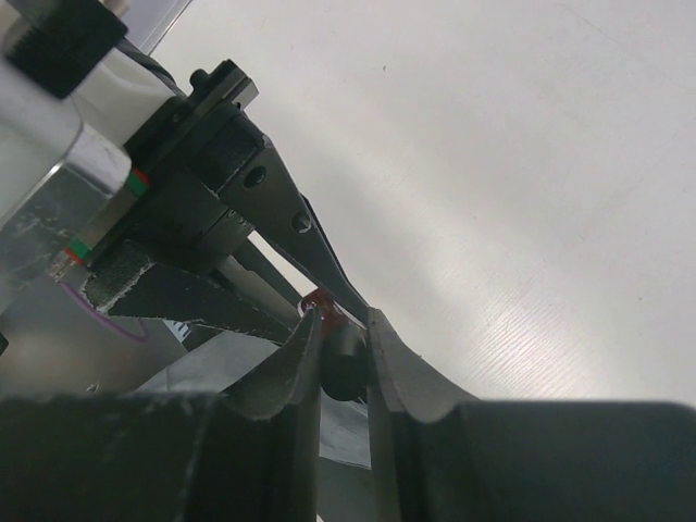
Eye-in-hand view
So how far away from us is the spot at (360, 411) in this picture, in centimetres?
approximately 45.6 cm
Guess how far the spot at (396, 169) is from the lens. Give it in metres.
approximately 0.502 m
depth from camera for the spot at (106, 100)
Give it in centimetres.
approximately 9.5 cm
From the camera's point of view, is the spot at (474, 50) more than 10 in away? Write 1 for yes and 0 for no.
1
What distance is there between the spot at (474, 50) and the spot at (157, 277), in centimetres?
approximately 48.5 cm
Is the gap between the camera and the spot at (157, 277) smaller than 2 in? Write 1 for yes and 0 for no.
0
